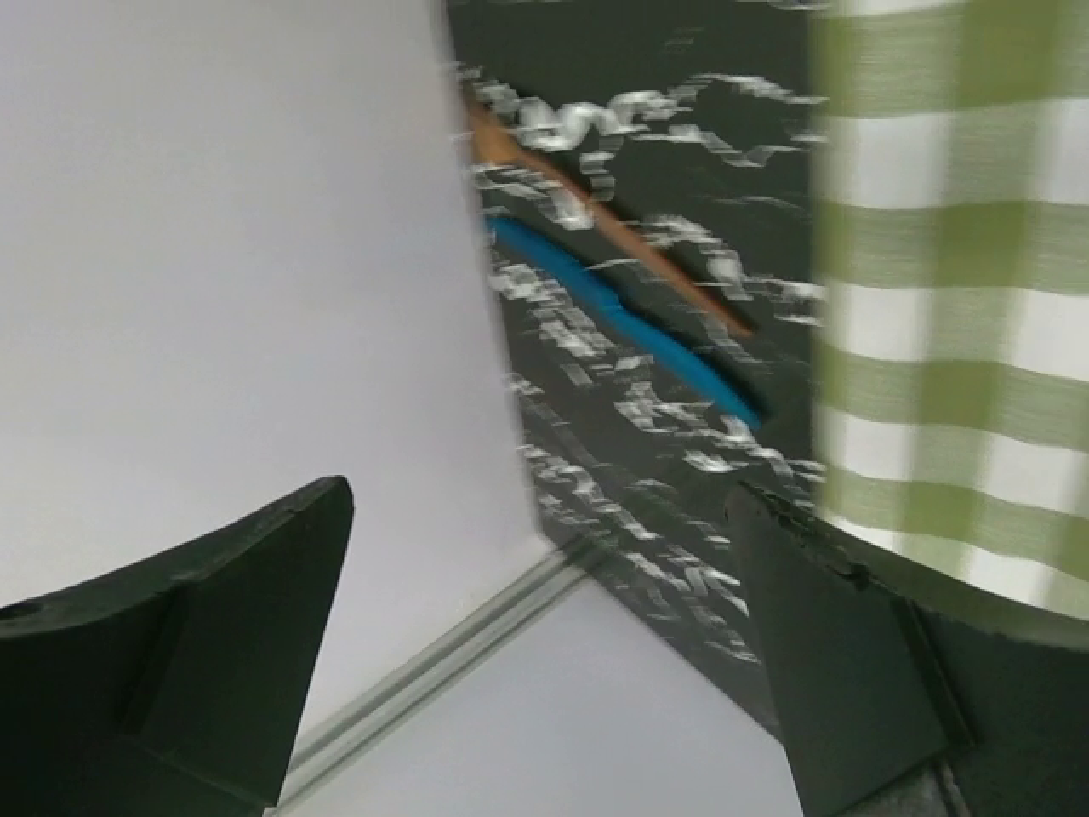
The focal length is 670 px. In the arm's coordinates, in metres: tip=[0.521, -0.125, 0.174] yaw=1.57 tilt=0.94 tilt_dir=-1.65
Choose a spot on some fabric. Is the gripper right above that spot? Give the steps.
Fabric: at (950, 217)
Where the gripper would land: (892, 294)
Gap right in the image: about 0.003 m
Gap up in the image: about 0.027 m
Image right, in the arm's axes = (cos(yaw), sin(yaw)) = (cos(1.57), sin(1.57)) = (0.001, 1.000)
Image up, in the arm's axes = (-sin(yaw), cos(yaw)) = (-1.000, 0.001)
Move = gap right * image right + gap up * image up = 0.003 * (0.001, 1.000) + 0.027 * (-1.000, 0.001) = (-0.027, 0.003) m
Goal = tip + move = (0.521, -0.125) + (-0.027, 0.003) = (0.494, -0.122) m
Distance to move = sqrt((-0.027)^2 + 0.003^2) = 0.027 m
Lined up (within 0.02 m)? 0.027 >= 0.02, so no
